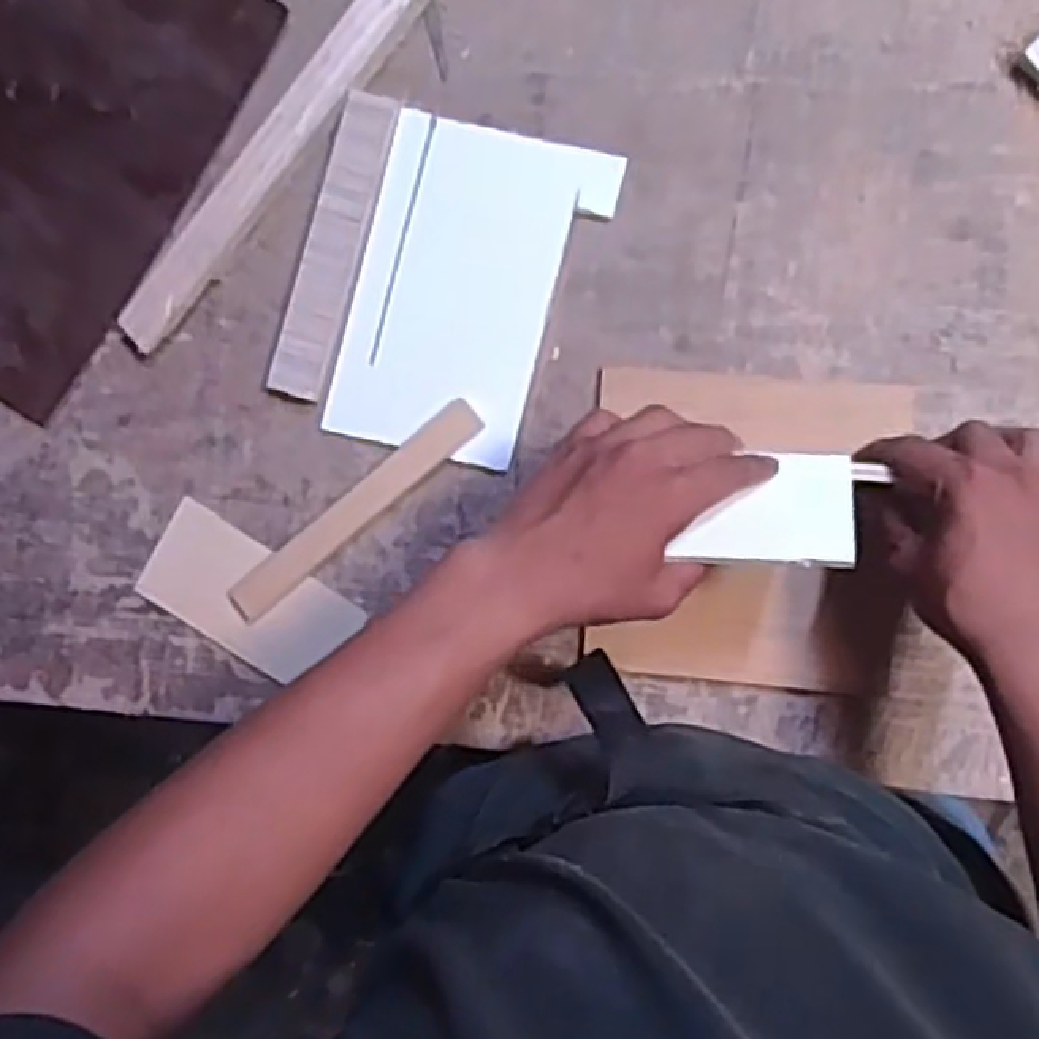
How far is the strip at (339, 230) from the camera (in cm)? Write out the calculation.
Edge pixels: (375, 96), (290, 401)
Actual size ≈ 19.3 cm
Apparent size = √((375 - 290)² + (401 - 96)²) = 317 px
Focal length ≈ 1040 px
Depth = focal length · actual size / apparent size = 1040 · 19.3 / 317 = 63.3 cm
